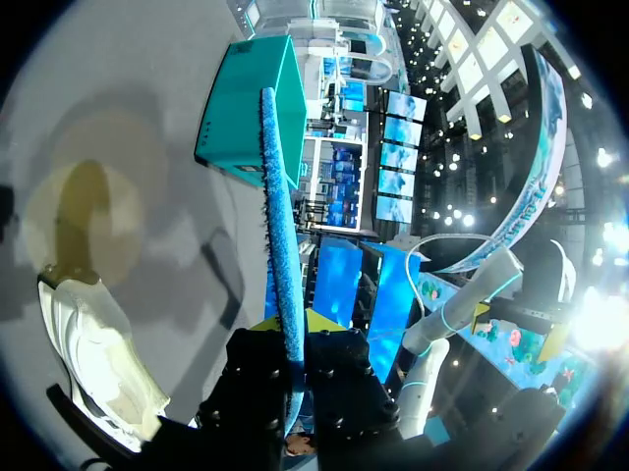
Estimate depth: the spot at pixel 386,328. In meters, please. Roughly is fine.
2.37 m.
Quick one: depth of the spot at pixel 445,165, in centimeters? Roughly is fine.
532 cm.
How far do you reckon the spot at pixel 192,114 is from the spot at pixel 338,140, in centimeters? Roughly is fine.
678 cm.
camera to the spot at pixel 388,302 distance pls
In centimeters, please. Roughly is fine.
235 cm.
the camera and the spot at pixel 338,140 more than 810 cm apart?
No.
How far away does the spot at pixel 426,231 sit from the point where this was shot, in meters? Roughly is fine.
6.17 m.
